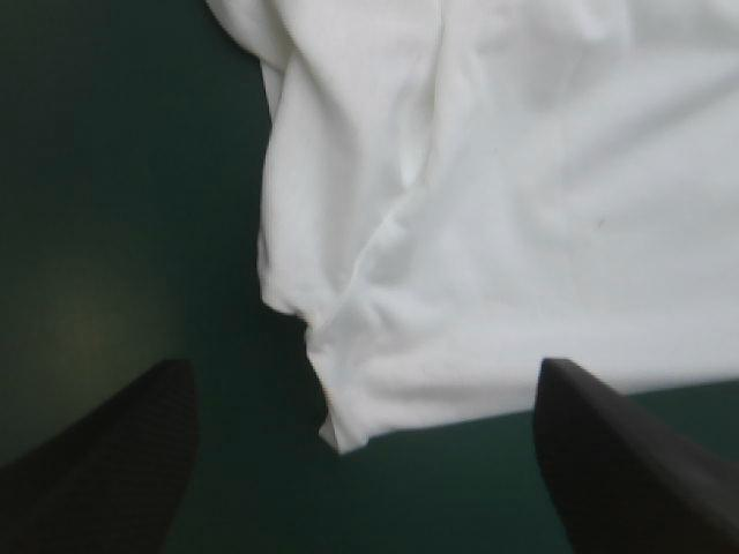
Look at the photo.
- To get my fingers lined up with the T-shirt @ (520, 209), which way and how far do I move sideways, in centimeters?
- Roughly 7.2 cm to the right for the T-shirt @ (520, 209).
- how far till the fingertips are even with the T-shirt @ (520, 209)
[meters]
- 0.153 m in the pointing direction.
